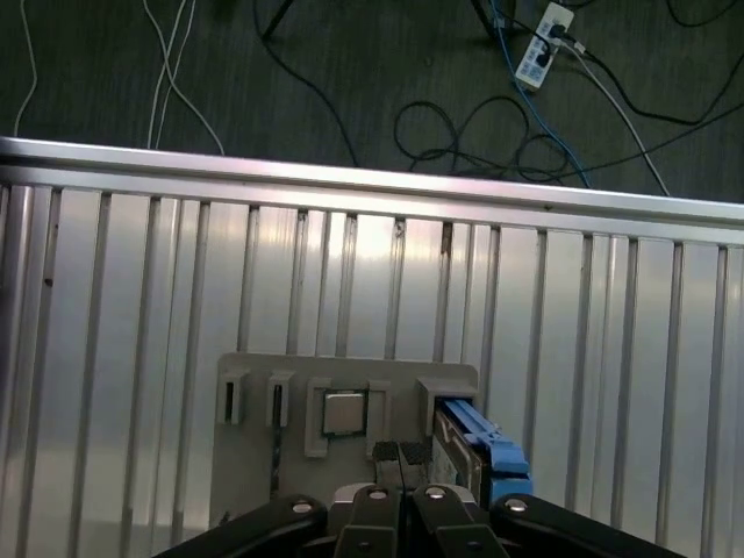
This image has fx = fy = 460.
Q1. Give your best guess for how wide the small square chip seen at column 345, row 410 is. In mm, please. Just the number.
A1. 33

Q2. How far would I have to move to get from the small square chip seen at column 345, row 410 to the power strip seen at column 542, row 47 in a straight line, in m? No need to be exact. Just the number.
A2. 1.25

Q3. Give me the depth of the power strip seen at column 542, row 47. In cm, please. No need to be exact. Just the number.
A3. 124

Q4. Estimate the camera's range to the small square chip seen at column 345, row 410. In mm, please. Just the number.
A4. 358

